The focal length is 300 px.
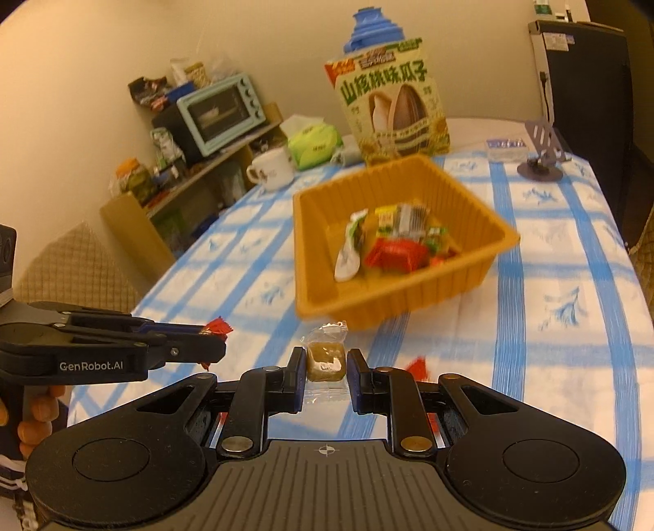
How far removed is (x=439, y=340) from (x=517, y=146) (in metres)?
0.430

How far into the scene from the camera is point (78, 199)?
94.0 centimetres

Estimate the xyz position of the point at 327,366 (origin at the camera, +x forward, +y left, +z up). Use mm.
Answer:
(135, 0, -38)

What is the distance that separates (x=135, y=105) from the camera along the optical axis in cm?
107.8

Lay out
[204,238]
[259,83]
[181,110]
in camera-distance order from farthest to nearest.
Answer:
[259,83], [181,110], [204,238]

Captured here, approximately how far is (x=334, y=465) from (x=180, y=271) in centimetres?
60.5

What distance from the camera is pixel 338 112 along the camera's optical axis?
4.191ft

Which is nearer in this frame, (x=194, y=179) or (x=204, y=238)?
(x=204, y=238)

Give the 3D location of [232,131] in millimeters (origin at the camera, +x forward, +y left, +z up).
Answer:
(1258, 440, 707)

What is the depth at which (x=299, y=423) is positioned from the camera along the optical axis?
0.253 m

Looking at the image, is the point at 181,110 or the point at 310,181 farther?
the point at 181,110

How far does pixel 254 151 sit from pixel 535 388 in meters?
1.425

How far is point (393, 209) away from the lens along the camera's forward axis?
1.367 ft

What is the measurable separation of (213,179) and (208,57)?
688 millimetres

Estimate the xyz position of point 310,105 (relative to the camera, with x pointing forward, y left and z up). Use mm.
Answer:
(1299, 77, 854)

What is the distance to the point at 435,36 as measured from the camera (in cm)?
82.3

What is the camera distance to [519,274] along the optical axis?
11.25 inches

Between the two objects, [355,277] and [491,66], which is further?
[491,66]

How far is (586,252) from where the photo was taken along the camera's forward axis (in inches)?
10.36

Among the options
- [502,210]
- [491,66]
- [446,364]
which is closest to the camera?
[446,364]

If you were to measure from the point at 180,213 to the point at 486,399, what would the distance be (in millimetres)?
1570

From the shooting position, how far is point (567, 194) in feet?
1.133

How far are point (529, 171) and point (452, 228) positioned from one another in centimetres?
23.6
